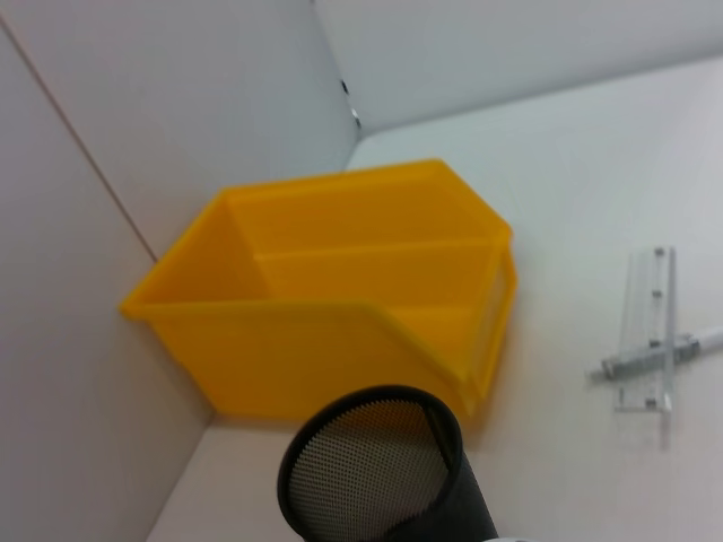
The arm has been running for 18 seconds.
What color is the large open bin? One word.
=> yellow
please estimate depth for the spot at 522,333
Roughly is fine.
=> around 18 inches
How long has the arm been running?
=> 18 seconds
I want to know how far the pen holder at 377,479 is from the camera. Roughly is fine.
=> around 14 inches
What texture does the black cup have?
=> fine wire mesh
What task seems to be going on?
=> possibly tidying desk items
